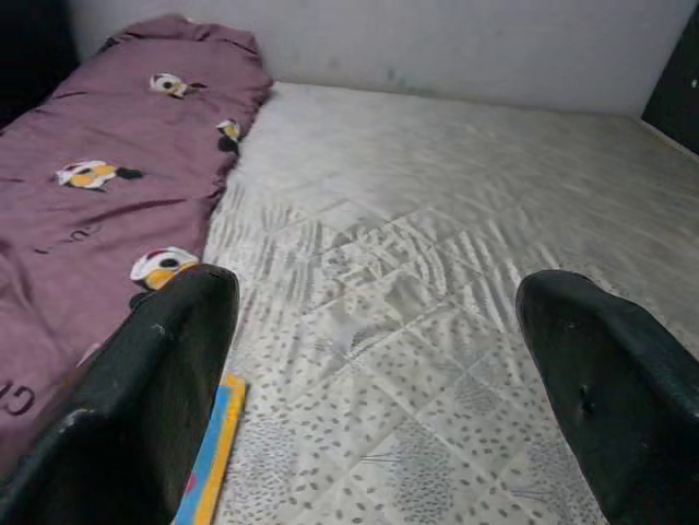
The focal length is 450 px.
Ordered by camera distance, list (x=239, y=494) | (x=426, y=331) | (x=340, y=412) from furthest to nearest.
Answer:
(x=426, y=331), (x=340, y=412), (x=239, y=494)

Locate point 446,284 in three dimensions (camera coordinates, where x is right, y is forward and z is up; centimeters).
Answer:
(13.6, 66.3, -3.2)

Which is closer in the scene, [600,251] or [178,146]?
[600,251]

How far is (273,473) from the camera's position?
415 millimetres

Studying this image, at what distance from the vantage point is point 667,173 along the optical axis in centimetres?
111.9

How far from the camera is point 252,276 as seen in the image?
63.8cm

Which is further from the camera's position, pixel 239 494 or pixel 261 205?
pixel 261 205

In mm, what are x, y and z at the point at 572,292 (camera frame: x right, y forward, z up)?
(42, 86, -6)

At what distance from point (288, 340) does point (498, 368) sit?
0.845 feet

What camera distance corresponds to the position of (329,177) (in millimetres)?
902

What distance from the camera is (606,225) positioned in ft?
2.84

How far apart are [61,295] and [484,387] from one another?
51.6 cm

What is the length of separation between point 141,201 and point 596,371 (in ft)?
2.48

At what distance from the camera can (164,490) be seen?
0.07 metres

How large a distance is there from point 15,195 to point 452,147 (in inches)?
35.27

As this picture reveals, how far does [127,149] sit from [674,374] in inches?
38.35

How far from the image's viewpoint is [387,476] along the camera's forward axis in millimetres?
423

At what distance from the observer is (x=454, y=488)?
1.376 feet

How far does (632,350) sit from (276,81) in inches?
57.82

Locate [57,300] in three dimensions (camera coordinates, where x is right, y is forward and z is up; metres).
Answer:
(-0.355, 0.531, -0.044)

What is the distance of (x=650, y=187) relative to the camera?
1039mm

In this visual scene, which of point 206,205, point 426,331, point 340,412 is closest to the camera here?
point 340,412

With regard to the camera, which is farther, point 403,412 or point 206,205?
point 206,205
